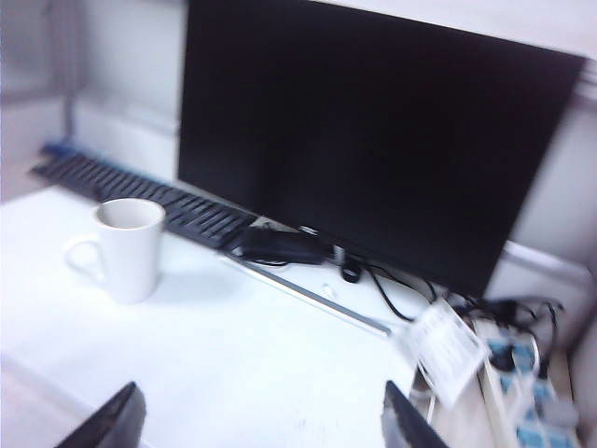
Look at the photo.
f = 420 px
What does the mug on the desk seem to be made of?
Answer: Ceramic, by the look of it
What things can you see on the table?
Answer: Monitor, keyboard, white mug, cables, a thin grey rod, a white square object
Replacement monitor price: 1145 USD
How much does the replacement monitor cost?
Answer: The replacement monitor costs 1145 USD.
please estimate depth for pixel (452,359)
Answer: Approximately 0.60m
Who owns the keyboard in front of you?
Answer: Can't tell from the photo
